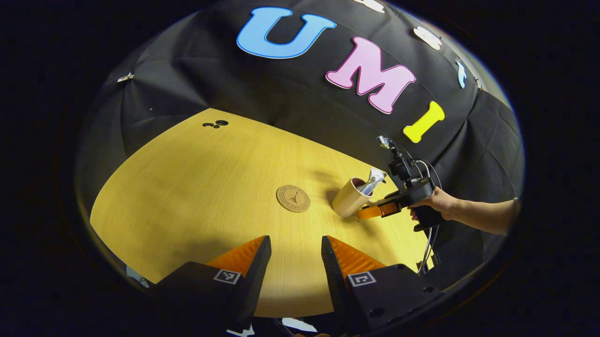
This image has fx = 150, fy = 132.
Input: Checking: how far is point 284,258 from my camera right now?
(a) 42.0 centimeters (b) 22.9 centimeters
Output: (b) 22.9 centimeters
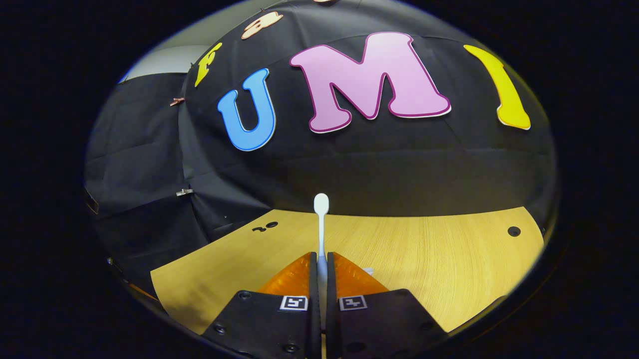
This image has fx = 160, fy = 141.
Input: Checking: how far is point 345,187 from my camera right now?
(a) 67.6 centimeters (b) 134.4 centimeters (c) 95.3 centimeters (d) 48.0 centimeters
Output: (d) 48.0 centimeters
